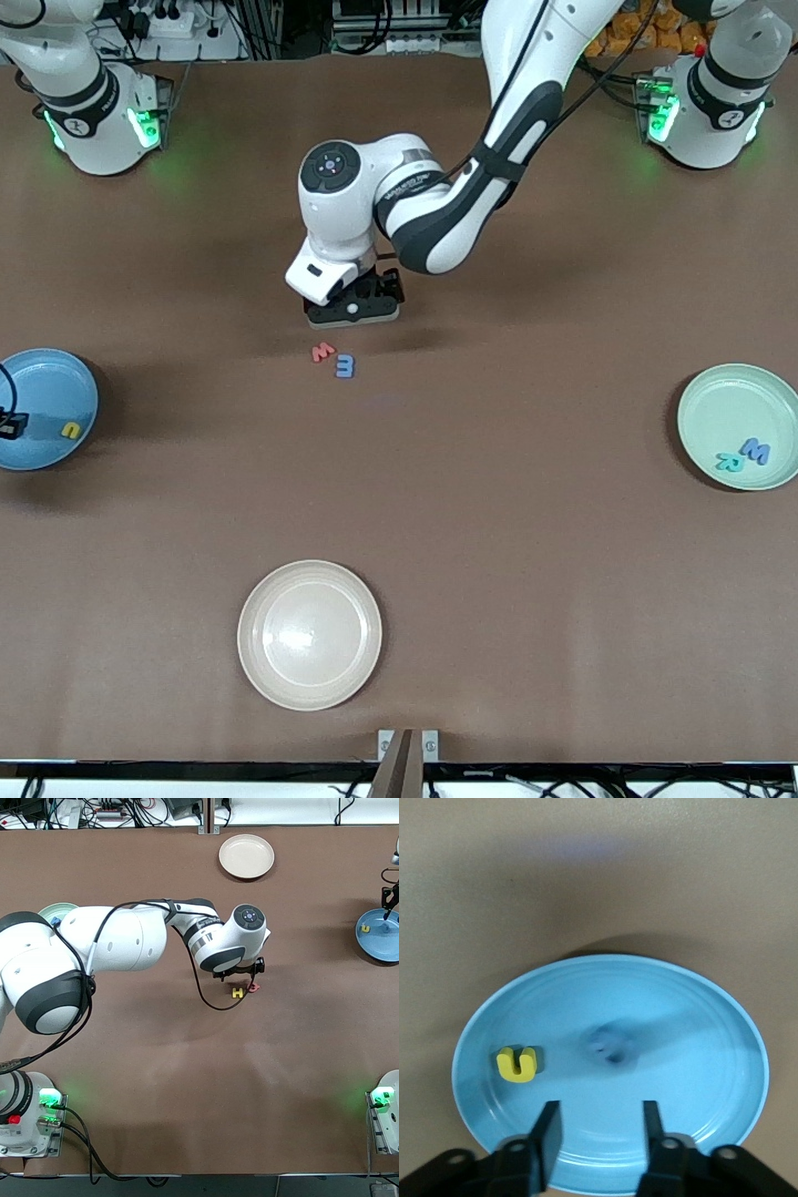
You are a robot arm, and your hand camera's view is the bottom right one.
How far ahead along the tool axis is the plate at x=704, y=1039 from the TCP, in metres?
Estimated 0.047 m.

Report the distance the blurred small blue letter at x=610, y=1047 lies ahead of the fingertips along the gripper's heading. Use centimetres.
Looks like 4.9 cm.

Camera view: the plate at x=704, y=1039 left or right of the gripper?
Right, judging by the image.

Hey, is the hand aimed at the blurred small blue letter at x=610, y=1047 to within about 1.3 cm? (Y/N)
N

